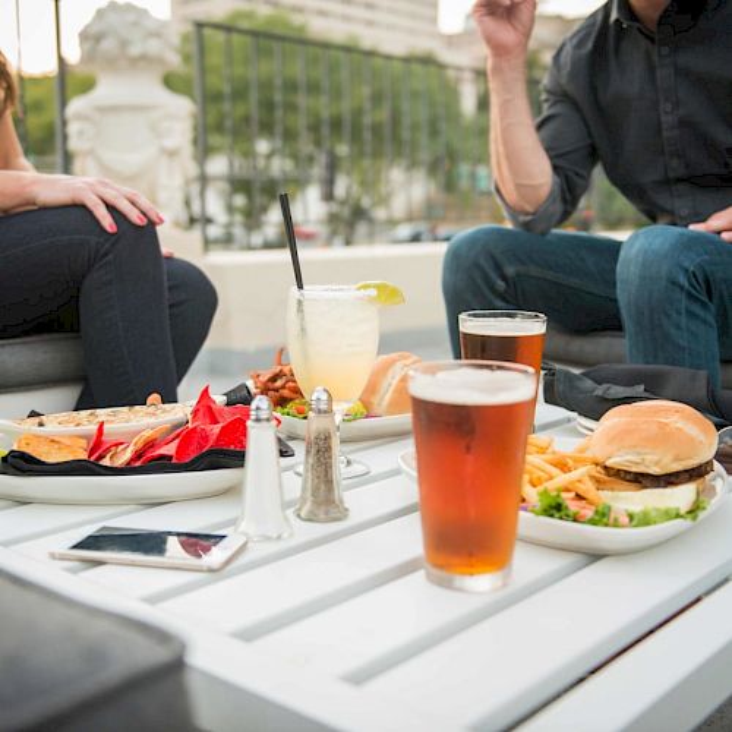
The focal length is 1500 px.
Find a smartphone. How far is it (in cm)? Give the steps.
Position in the image: (154, 548)
Edge pixels: (49, 552), (240, 549)
Size in the image = √((240 - 49)² + (552 - 549)²) = 191 px
Physical size ≈ 13.0 cm
Depth = focal length · physical size / size in the image = 1500 · 13.0 / 191 = 102.1 cm
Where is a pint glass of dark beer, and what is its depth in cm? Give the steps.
Position in the image: (472, 466)
Edge pixels: (469, 589), (472, 363)
Size in the image = √((472 - 469)² + (589 - 363)²) = 226 px
Physical size ≈ 14.4 cm
Depth = focal length · physical size / size in the image = 1500 · 14.4 / 226 = 95.6 cm
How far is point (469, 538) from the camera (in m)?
0.961
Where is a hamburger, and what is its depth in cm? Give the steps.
Position in the image: (653, 456)
Edge pixels: (600, 463), (716, 445)
Size in the image = √((716 - 600)² + (463 - 445)²) = 117 px
Physical size ≈ 8.7 cm
Depth = focal length · physical size / size in the image = 1500 · 8.7 / 117 = 111.5 cm
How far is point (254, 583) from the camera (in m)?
0.981
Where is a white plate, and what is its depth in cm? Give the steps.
Position in the image: (356, 428)
Edge pixels: (280, 428), (410, 426)
Size in the image = √((410 - 280)² + (428 - 426)²) = 130 px
Physical size ≈ 12.0 cm
Depth = focal length · physical size / size in the image = 1500 · 12.0 / 130 = 138.5 cm
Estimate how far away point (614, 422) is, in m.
1.146
